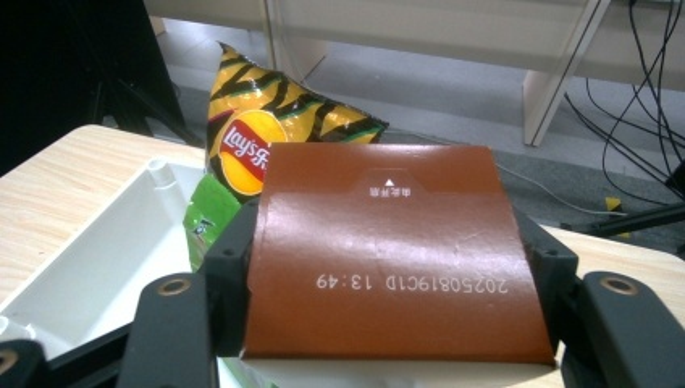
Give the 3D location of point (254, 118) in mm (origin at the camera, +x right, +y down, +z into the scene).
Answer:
(-58, -50, 231)

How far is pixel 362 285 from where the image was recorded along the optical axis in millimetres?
69

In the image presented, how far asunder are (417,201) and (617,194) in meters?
1.63

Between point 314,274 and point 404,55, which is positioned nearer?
point 314,274

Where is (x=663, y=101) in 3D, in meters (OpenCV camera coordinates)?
(1.618, -0.473, 1.760)

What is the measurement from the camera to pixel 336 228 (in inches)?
2.99

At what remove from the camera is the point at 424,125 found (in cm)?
164.8

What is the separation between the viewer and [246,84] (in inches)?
9.48

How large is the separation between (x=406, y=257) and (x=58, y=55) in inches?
59.02

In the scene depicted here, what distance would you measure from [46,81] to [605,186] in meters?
2.03

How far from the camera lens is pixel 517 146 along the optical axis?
1534 mm

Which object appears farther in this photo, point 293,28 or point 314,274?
point 293,28

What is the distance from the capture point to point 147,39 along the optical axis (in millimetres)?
1154

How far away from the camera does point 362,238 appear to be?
7.4 cm

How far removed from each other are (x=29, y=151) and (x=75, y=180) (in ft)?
3.26

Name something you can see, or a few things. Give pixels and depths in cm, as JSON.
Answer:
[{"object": "brown carton", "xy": [388, 267], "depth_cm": 7.1}, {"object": "white tray", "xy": [89, 259], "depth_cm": 29.1}, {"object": "yellow chips bag", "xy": [249, 104], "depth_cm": 23.5}, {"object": "green packet", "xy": [205, 222], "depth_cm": 22.3}]

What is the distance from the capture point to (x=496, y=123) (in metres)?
1.66

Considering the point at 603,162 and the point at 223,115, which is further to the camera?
the point at 603,162
